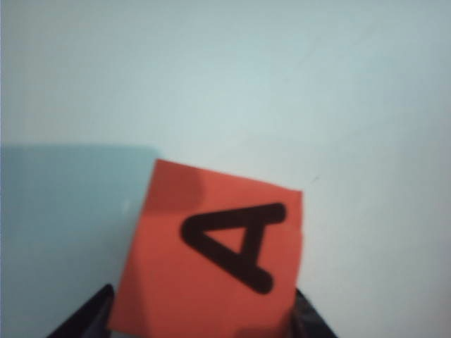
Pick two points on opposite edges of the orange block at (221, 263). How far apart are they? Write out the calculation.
Real size ≈ 4.8 cm
Endpoints: (131, 244), (295, 280)
Size in pixels = sqrt((295 - 131)^2 + (280 - 244)^2) = 168 px
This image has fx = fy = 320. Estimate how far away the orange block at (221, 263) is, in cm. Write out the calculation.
Depth = focal length * real size / size in pixels = 320 * 4.8 / 168 = 9.1 cm
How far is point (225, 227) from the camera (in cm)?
9.3
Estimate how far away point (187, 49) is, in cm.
15.5
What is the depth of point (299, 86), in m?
0.155
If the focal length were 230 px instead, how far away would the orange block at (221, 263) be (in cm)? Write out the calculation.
Depth = focal length * real size / size in pixels = 230 * 4.8 / 168 = 6.6 cm
